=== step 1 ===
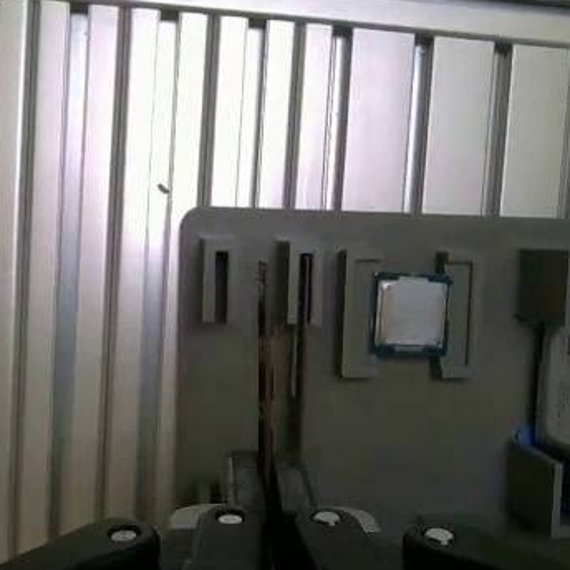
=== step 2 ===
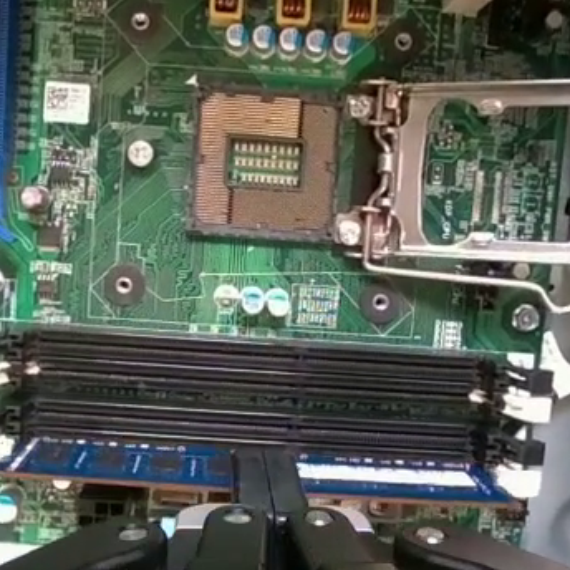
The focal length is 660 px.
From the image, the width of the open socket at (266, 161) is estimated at 4.0 centimetres.
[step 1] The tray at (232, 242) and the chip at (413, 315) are 9.0 centimetres apart.
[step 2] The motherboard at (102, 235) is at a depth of 18.9 centimetres.
